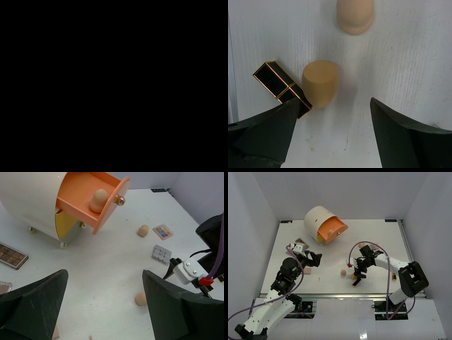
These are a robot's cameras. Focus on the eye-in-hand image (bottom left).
What's the lateral misalignment of the grey palette @ <161, 253> relative to the jaws?
(a) left 20.5 cm
(b) right 20.5 cm
-> b
What's the lateral misalignment of the brown palette @ <12, 256> relative to the jaws?
(a) right 28.3 cm
(b) left 28.3 cm
-> b
Determine the axial distance between the fingertips and the brown palette @ <12, 256>.
(a) 41.8 cm
(b) 27.0 cm
(c) 17.4 cm
(d) 11.2 cm
-> c
How far forward along the gripper's pointing direction does the grey palette @ <161, 253> sit relative to the gripper's fingertips?
(a) 26.6 cm
(b) 39.2 cm
-> a
